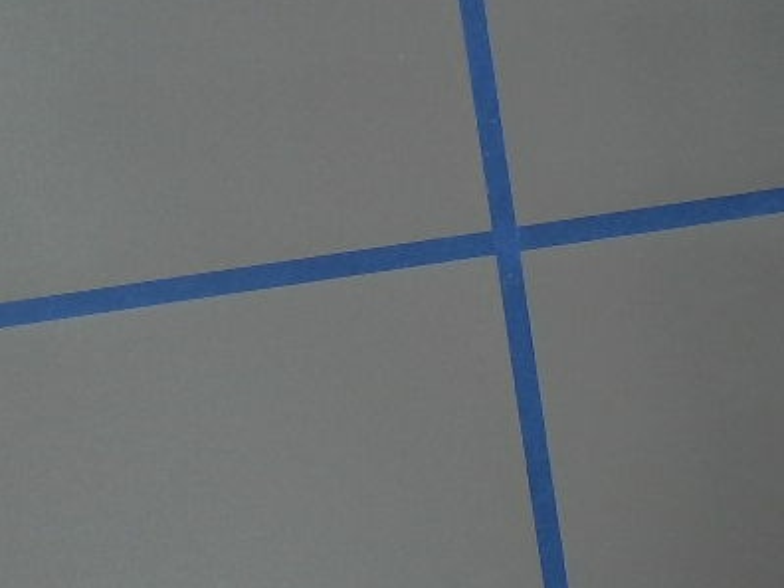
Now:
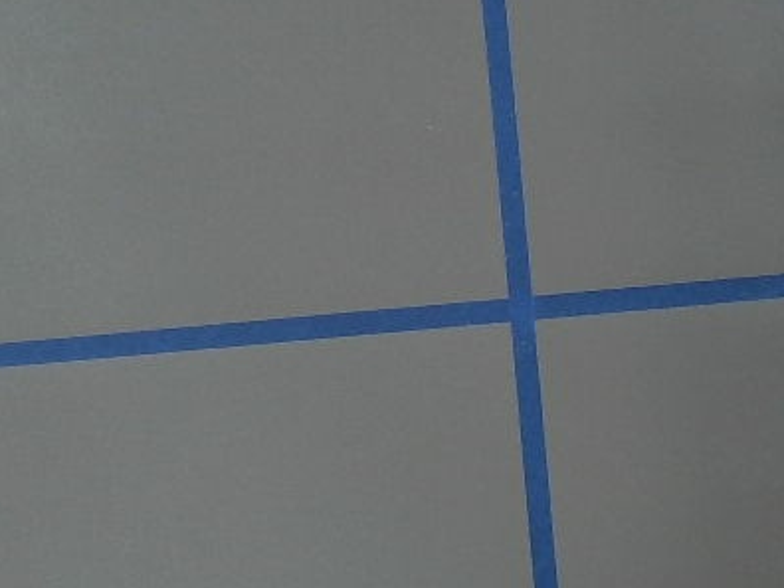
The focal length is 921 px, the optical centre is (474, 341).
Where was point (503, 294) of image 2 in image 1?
[487, 226]
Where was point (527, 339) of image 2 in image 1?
[514, 271]
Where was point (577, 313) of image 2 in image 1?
[563, 242]
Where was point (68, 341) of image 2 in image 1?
[43, 301]
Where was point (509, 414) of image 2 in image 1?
[500, 349]
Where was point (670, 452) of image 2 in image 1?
[665, 378]
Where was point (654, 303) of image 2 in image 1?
[641, 227]
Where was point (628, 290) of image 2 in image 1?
[614, 215]
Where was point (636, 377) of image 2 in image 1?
[627, 303]
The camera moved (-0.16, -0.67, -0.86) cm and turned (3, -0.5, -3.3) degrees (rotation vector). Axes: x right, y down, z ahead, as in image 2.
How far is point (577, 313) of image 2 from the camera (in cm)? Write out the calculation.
Same point in image 1: (563, 242)
Lens distortion: small
Corrected for the turn = (563, 242) rotated by (-3, 0.5, 3.3) degrees = (575, 296)
Shift in y = 296 - 313 = -17 px
Pixels from centre = 296 - 341 = -45 px
Depth = (focal length · move down - pixels from centre · move ahead) / shift = (921 · (-0.67) - (-45) · (-0.86)) / (-17) = (-617.07 - 38.7) / (-17) = -655.77 / (-17) = 38.6 cm
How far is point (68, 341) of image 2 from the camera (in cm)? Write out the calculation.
Same point in image 1: (43, 301)
Lens distortion: small
Corrected for the turn = (43, 301) rotated by (-3, 0.5, 3.3) degrees = (55, 325)
Shift in y = 325 - 341 = -16 px
Pixels from centre = 325 - 341 = -16 px
Depth = (focal length · move down - pixels from centre · move ahead) / shift = (921 · (-0.67) - (-16) · (-0.86)) / (-16) = (-617.07 - 13.76) / (-16) = -630.83 / (-16) = 39.4 cm
